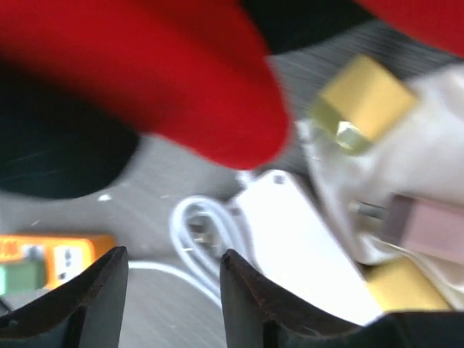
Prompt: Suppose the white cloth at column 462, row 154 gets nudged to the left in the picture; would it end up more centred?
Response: Yes

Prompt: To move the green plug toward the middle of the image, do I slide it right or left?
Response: Right

